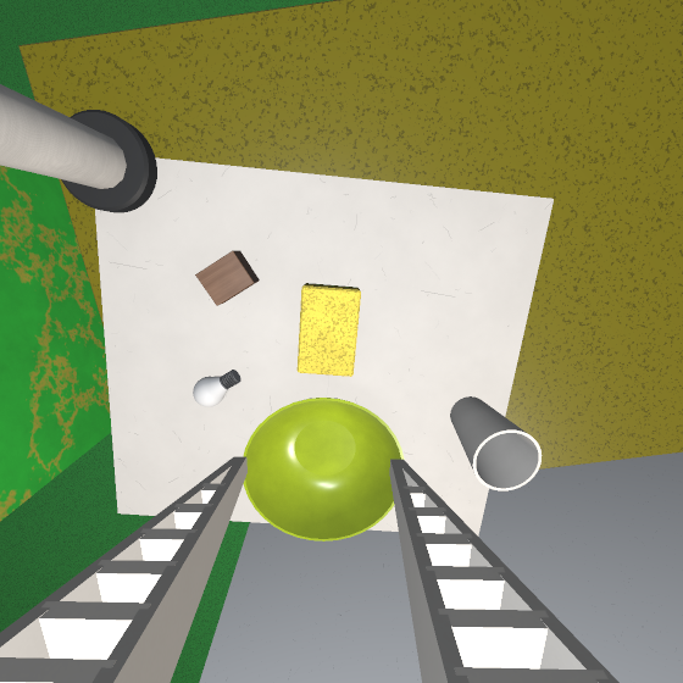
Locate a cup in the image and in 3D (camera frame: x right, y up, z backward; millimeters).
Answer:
[499, 454], at (171, -122, -385)

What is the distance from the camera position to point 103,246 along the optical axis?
1.244 ft

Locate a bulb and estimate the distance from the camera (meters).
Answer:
(215, 388), 0.390 meters

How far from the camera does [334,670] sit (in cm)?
52.2

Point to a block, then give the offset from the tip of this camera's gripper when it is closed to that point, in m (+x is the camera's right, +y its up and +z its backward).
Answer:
(227, 277), offset (-0.107, 0.112, -0.224)

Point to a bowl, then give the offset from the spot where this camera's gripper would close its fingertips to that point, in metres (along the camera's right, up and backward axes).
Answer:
[321,468], offset (-0.016, -0.113, -0.310)

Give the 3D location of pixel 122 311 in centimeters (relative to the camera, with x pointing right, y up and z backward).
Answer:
(-24.5, 3.3, -39.7)

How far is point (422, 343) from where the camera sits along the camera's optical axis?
411 mm

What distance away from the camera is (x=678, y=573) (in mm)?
594

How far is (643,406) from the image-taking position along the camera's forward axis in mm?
436

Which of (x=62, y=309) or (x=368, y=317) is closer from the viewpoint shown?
(x=368, y=317)

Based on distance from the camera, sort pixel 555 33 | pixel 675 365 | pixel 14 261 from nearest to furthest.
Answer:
pixel 555 33 → pixel 675 365 → pixel 14 261

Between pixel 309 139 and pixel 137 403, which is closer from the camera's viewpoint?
pixel 309 139

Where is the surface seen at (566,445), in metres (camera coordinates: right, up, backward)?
(0.284, -0.132, -0.447)

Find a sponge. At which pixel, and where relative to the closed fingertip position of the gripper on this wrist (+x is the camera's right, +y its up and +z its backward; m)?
(328, 329), offset (-0.005, 0.060, -0.237)

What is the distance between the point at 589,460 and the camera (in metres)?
0.453

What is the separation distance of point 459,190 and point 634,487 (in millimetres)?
834

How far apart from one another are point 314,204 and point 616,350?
0.387 meters

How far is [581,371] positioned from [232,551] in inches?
60.12

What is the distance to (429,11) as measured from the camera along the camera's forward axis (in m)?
0.332

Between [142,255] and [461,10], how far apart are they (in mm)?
396

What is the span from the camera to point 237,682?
522 mm
